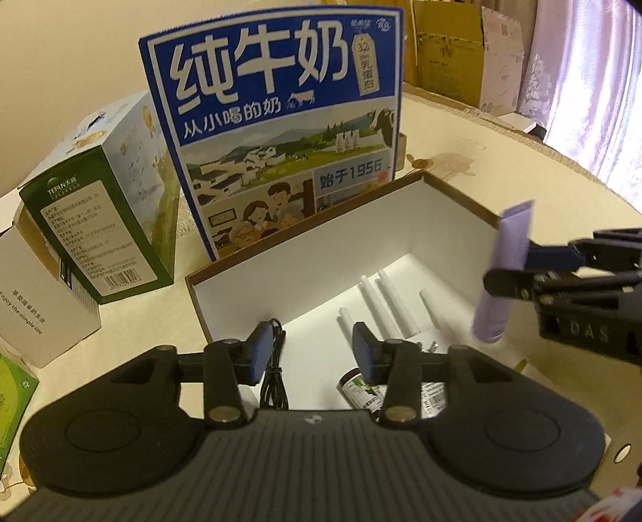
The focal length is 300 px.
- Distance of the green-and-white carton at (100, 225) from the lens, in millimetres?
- 258 mm.
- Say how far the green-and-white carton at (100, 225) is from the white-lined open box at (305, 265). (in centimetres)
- 22.7 cm.
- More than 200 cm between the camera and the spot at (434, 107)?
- No.
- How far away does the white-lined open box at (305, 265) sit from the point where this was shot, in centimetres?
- 26.4 cm.
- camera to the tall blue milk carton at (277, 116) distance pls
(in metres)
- 0.221 m.
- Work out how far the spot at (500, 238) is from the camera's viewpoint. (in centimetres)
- 16.2 cm.
